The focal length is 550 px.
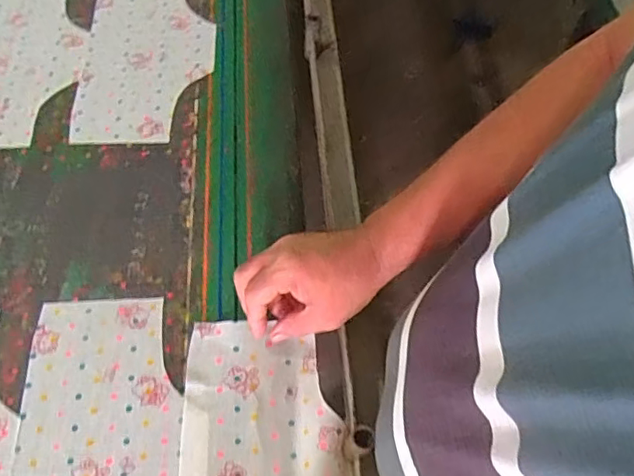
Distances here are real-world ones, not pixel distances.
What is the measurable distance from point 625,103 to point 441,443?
0.655ft

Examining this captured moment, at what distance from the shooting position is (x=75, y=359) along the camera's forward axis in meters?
0.51

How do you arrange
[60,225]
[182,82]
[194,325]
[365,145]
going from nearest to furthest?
[194,325] < [60,225] < [182,82] < [365,145]

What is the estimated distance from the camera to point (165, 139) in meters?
0.67

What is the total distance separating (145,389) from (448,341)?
29.2 cm

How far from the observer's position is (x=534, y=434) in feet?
0.85

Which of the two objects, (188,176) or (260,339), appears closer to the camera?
(260,339)

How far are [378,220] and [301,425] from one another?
0.20 m

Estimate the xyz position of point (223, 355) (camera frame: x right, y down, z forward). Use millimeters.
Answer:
(-90, 113, 514)

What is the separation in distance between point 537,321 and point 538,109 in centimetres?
22.6

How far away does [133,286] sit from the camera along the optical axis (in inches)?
21.66

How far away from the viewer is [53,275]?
554 millimetres

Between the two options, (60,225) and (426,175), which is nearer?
(426,175)

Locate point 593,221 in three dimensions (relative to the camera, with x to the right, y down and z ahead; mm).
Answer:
(126, -7, 264)

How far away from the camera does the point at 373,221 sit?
1.646 feet

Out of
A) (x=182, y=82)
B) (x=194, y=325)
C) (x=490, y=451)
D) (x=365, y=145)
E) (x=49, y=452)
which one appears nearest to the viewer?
(x=490, y=451)

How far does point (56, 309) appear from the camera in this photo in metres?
0.53

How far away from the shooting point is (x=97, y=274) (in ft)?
1.83

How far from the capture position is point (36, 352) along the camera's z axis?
505mm

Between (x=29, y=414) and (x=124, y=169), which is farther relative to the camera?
(x=124, y=169)

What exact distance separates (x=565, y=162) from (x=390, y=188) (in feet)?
5.74

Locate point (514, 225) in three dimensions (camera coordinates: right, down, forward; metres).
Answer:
(0.112, -0.006, 0.325)

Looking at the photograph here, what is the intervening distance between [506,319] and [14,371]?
17.26 inches
